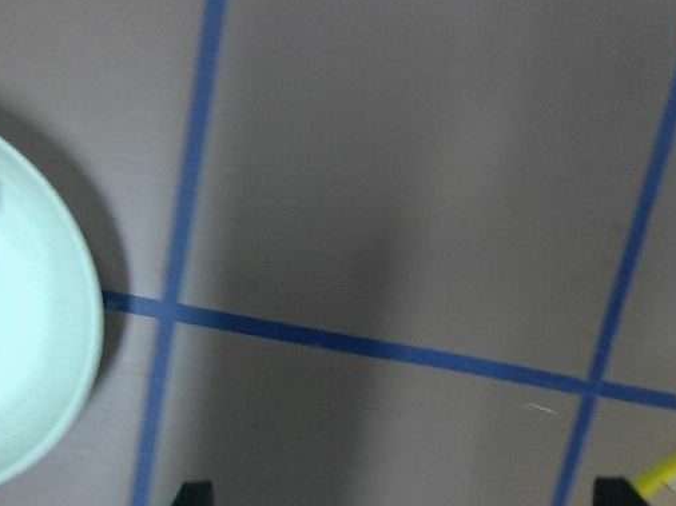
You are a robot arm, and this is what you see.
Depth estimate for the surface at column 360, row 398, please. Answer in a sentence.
The surface at column 360, row 398 has a depth from the camera of 34.5 cm.
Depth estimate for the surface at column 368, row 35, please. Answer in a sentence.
The surface at column 368, row 35 has a depth from the camera of 31.4 cm.
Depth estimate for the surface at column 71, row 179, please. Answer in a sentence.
The surface at column 71, row 179 has a depth from the camera of 31.4 cm.
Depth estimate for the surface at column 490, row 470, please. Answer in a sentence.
The surface at column 490, row 470 has a depth from the camera of 35.8 cm.
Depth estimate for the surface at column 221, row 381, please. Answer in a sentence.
The surface at column 221, row 381 has a depth from the camera of 33.7 cm.
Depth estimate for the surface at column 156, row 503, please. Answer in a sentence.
The surface at column 156, row 503 has a depth from the camera of 34.7 cm.
